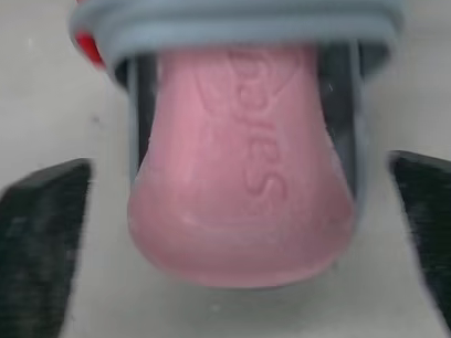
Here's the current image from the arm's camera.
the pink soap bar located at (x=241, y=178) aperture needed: 0.042 m
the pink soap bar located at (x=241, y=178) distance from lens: 0.084 m
